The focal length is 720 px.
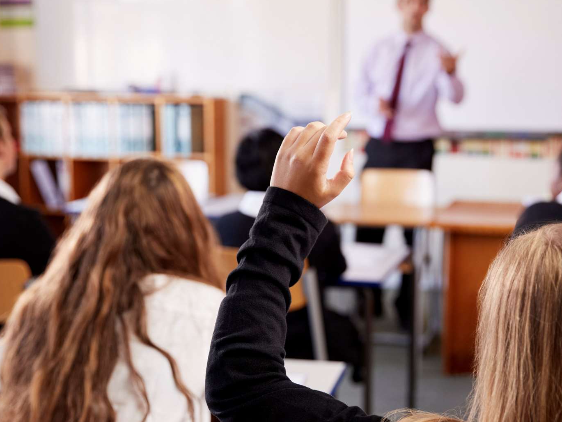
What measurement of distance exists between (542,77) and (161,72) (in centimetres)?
276

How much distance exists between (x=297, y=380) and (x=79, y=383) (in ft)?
1.69

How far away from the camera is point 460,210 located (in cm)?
374

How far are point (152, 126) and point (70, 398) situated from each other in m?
3.99

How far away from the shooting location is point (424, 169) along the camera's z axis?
460 centimetres

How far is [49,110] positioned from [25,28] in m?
0.82

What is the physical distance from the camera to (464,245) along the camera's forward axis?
3.34 m

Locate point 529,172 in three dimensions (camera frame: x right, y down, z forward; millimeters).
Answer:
(1717, -267, 4902)

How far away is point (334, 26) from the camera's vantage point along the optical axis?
16.8 ft

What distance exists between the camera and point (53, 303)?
4.70ft

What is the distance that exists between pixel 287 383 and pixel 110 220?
2.70ft

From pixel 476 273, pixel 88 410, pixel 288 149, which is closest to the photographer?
pixel 288 149

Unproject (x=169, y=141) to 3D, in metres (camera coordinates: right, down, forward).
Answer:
(-0.79, -0.49, 5.11)

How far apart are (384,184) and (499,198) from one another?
4.12ft

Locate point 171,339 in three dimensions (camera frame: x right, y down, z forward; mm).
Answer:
(-210, 246, 1385)

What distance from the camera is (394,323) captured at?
431 cm

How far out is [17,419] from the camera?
1.40m

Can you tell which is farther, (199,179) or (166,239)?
(199,179)

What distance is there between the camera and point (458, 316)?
11.2ft

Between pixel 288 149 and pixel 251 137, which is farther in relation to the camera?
pixel 251 137

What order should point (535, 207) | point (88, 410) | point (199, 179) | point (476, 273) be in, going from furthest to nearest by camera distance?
point (199, 179), point (476, 273), point (535, 207), point (88, 410)

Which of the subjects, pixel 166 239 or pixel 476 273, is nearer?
pixel 166 239

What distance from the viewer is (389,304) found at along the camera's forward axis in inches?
187
